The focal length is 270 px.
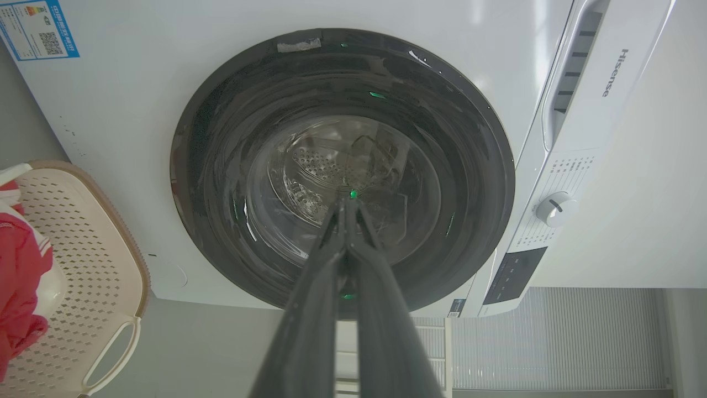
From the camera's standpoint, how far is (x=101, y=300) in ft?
1.448

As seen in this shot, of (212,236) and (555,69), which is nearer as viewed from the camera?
(555,69)

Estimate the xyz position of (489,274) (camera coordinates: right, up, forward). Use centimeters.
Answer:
(27.7, -16.9, 54.1)

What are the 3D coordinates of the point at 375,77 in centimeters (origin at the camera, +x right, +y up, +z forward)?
(2.8, 13.1, 31.3)

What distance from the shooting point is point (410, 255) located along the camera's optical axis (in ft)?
1.571

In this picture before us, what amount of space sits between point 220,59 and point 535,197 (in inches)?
20.08

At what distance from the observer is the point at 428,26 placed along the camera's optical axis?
11.75 inches

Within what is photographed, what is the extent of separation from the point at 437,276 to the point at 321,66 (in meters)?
0.381

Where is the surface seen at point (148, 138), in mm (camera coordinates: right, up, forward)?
(-307, 79, 400)

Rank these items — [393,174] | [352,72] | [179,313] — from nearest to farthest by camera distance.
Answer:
[352,72] < [393,174] < [179,313]

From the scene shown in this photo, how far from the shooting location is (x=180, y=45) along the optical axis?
32.9 cm

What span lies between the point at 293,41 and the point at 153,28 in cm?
18.7

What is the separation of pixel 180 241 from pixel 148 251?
0.305 ft

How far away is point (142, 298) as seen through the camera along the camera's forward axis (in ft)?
1.496

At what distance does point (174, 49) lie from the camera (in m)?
0.333

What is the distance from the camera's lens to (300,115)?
1.146 feet

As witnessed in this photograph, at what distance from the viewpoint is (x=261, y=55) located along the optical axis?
30.1 cm

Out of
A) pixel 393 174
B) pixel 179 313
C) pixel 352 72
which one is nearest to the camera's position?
pixel 352 72

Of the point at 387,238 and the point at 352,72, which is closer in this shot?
the point at 352,72

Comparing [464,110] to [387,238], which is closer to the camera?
[464,110]

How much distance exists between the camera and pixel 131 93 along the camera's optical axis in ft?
1.205

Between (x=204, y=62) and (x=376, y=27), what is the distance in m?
0.218

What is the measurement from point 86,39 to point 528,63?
22.31 inches
